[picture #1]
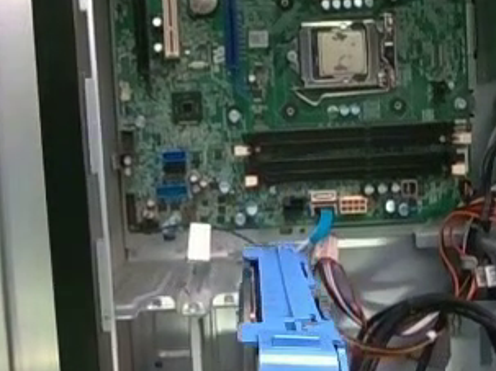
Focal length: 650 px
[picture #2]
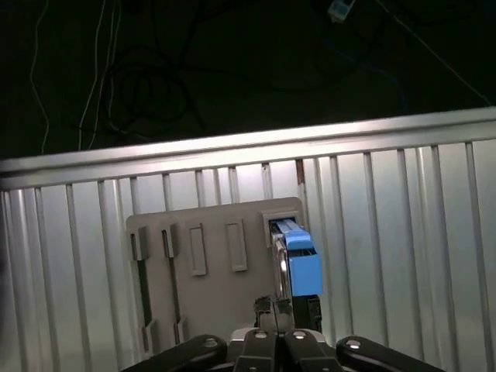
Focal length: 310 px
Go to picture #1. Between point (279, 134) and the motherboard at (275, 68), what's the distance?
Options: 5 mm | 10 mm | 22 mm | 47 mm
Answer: 47 mm
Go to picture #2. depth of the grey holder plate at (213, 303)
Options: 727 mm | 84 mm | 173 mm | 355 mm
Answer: 355 mm
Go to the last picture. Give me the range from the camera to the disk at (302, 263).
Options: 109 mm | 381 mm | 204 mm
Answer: 204 mm
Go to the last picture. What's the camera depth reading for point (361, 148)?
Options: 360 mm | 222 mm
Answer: 360 mm
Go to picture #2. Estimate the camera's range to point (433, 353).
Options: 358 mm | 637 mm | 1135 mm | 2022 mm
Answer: 358 mm
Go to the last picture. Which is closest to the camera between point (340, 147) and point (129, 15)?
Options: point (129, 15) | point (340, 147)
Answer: point (340, 147)
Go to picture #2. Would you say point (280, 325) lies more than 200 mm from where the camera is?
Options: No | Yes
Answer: No
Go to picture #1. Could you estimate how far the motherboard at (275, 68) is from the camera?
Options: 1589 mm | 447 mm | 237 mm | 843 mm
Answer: 447 mm
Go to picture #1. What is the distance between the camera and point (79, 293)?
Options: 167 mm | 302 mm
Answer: 302 mm
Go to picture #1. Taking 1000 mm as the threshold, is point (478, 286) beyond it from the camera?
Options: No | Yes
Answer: No
